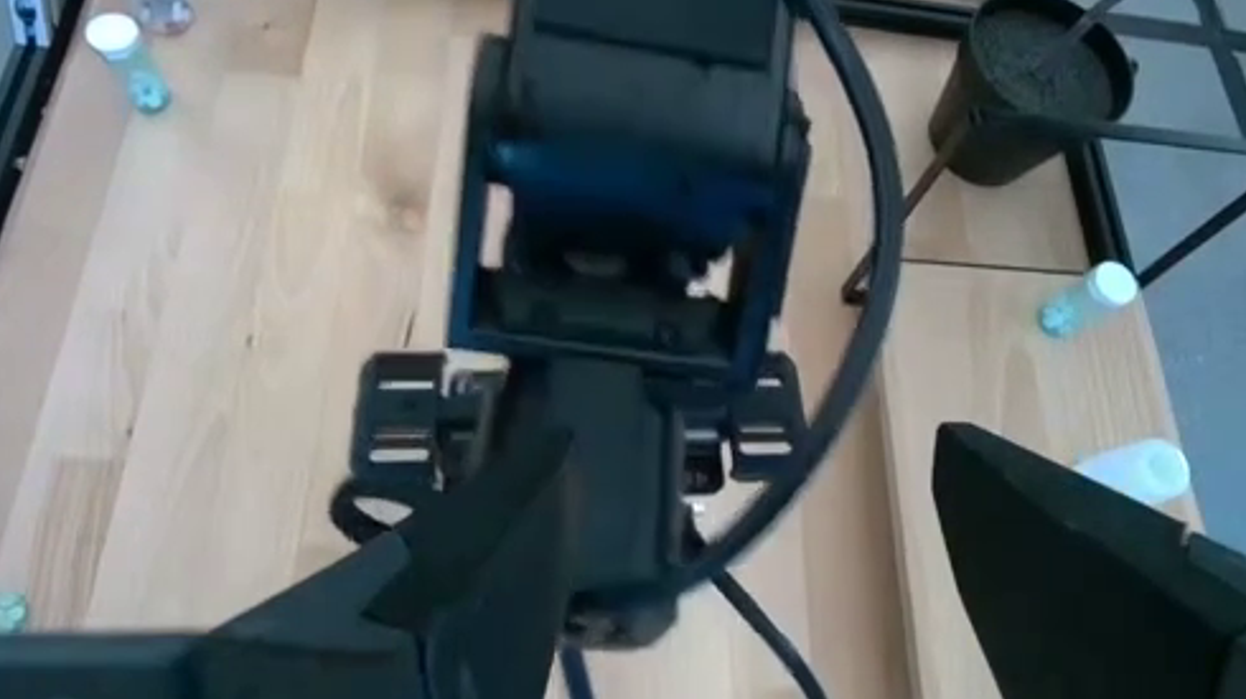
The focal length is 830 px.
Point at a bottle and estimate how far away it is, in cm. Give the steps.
Position in the image: (1102, 291)
Edges: (1040, 325), (1131, 274)
Span in the image = √((1131 - 1040)² + (325 - 274)²) = 104 px
Physical span ≈ 6.4 cm
Distance = focal length × physical span / span in the image = 830 × 6.4 / 104 = 51.1 cm
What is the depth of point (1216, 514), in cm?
150.6
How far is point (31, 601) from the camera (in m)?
0.41
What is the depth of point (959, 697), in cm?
42.9
